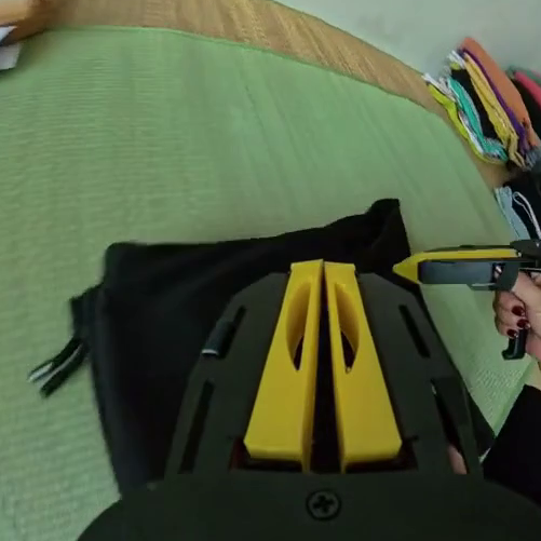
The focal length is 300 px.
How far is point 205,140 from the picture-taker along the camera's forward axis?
0.24 m

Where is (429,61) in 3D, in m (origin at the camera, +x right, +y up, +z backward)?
(0.403, 0.575, -0.632)

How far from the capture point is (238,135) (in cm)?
25.9

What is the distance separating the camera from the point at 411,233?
314 millimetres

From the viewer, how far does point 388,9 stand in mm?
484

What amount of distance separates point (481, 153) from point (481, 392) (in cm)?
60.1

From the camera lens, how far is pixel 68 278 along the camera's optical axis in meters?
0.16

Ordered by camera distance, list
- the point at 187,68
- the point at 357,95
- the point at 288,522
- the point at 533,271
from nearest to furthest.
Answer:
1. the point at 288,522
2. the point at 533,271
3. the point at 187,68
4. the point at 357,95

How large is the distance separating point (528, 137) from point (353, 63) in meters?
0.49

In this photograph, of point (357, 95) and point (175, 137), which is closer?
point (175, 137)

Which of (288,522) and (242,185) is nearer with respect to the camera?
(288,522)

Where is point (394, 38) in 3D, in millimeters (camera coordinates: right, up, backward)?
(270, 558, -559)

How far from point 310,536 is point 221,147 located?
0.26 meters

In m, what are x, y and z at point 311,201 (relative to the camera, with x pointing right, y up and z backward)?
(0.036, 0.062, -0.265)

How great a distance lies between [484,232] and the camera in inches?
16.38

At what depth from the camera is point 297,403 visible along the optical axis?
7.0cm

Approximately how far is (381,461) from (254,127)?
0.926 ft

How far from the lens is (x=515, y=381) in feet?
0.95

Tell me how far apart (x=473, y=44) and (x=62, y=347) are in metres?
0.96

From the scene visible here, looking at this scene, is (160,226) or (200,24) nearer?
(160,226)

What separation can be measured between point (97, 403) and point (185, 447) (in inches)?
4.32

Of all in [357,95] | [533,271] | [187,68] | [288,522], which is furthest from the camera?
[357,95]

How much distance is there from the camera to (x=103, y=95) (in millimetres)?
214
